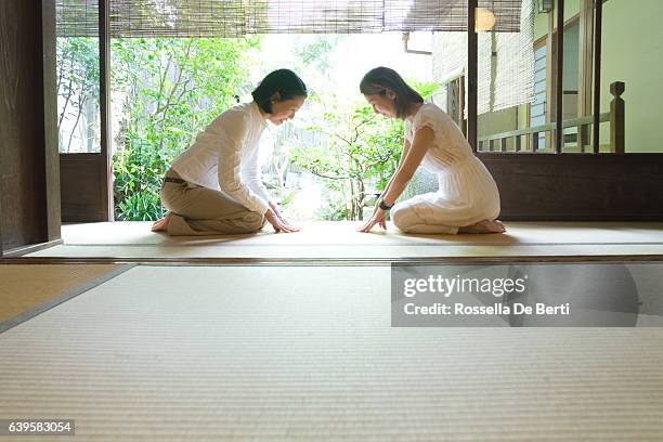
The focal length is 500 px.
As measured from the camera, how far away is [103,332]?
98 centimetres

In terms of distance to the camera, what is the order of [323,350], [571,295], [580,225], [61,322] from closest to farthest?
[323,350]
[61,322]
[571,295]
[580,225]

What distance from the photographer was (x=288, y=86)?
8.39 feet

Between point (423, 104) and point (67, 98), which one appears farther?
point (67, 98)

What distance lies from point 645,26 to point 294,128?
3.05 m

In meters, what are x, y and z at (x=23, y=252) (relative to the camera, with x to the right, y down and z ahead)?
(-1.24, 0.13, 2.01)

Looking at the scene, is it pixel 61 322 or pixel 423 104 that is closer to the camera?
pixel 61 322

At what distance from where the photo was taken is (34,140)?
217 cm

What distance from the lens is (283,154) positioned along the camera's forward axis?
4906 millimetres

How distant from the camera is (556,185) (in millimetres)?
3656

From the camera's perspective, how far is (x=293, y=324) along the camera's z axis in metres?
1.04

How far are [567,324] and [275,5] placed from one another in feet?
10.9

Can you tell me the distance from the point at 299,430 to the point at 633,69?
14.0ft

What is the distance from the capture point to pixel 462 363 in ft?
2.70

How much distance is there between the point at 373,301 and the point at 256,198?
1.54m

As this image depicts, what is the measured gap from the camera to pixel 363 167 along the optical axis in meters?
4.46

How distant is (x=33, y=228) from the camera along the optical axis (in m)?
2.18

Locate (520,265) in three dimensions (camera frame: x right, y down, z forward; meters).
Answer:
(0.62, 0.15, 1.63)

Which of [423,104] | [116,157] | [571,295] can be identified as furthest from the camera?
[116,157]

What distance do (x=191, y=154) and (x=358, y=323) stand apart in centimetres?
201

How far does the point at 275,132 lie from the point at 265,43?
839 millimetres

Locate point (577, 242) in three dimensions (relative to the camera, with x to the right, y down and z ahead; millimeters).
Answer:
(1121, 96, 2271)

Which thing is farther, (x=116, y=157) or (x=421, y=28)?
(x=116, y=157)
